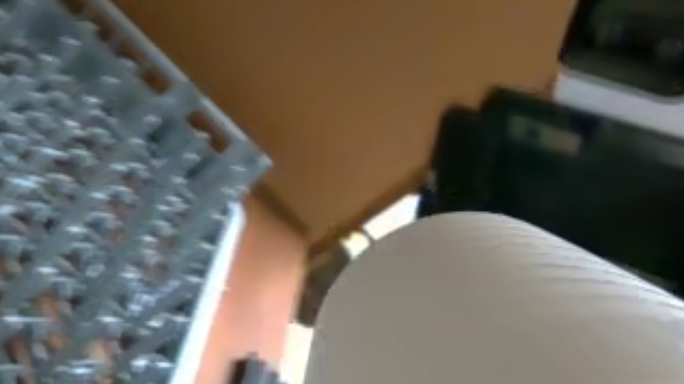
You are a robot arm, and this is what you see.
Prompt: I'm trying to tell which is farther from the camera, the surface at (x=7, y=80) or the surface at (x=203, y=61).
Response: the surface at (x=203, y=61)

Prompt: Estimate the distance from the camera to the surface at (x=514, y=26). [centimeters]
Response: 81.2 cm

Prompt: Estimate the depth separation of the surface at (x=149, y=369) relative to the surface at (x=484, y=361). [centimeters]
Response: 49.9 cm

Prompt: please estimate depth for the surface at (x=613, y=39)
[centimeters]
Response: 24.1 cm

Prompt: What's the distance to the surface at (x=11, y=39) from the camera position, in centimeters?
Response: 70.5 cm

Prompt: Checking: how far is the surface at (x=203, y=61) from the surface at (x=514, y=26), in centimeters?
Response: 35.9 cm

